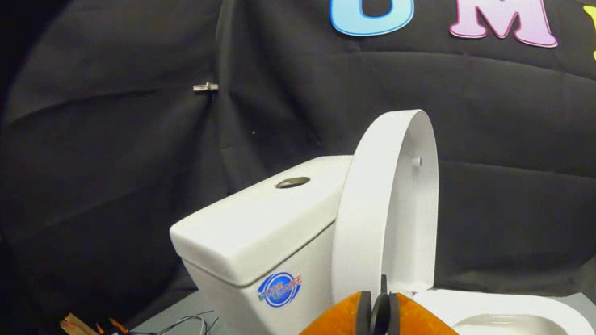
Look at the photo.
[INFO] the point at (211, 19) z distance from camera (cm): 93.4
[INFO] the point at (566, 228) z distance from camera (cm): 48.6
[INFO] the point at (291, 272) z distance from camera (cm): 20.2
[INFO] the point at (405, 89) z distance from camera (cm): 67.4
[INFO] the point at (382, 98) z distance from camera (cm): 71.5
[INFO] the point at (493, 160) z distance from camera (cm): 58.4
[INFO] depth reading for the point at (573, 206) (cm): 46.3
